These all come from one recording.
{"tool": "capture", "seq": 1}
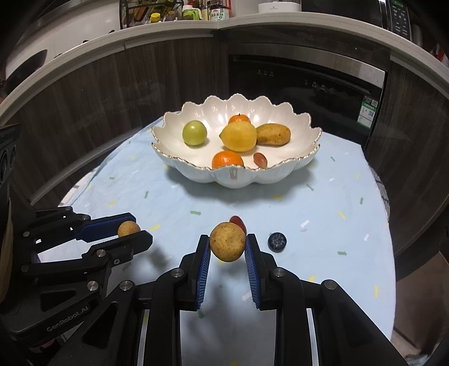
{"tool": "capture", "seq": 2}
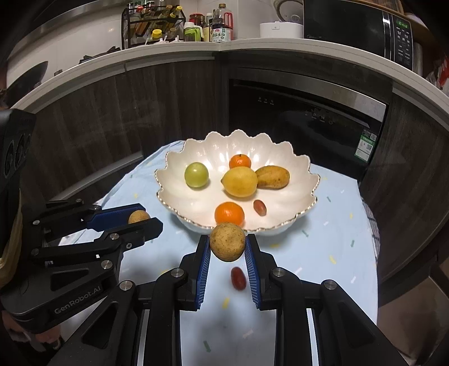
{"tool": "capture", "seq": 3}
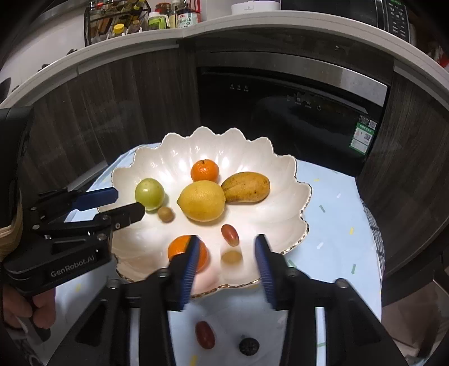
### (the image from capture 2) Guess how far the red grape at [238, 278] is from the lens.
7.9 in

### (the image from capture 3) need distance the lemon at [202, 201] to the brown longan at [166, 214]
2.7 in

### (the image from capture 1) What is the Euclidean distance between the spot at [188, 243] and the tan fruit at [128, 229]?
3.3 in

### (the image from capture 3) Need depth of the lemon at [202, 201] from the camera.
8.2 in

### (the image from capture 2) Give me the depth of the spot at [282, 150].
14.1 in

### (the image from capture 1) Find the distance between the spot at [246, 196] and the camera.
9.4 in

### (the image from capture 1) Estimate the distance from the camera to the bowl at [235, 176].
7.4 in

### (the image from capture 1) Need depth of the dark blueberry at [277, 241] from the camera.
7.0 in

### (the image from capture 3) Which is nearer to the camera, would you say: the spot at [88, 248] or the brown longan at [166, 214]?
the spot at [88, 248]

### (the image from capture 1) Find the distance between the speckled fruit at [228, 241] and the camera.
4.3 in

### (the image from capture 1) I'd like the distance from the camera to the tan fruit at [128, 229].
4.8 in

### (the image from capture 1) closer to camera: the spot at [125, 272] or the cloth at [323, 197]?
the spot at [125, 272]

